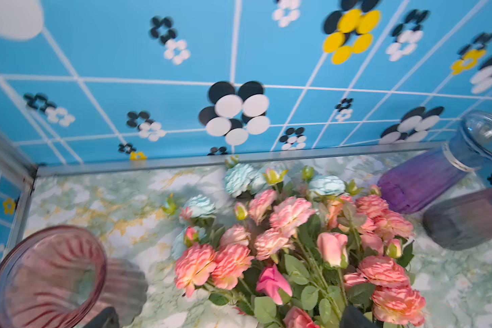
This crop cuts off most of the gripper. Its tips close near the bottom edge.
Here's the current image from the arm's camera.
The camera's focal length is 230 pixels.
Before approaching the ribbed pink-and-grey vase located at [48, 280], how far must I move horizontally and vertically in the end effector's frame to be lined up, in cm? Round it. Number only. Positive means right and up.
-20, -11
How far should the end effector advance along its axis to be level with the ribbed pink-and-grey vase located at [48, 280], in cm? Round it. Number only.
12
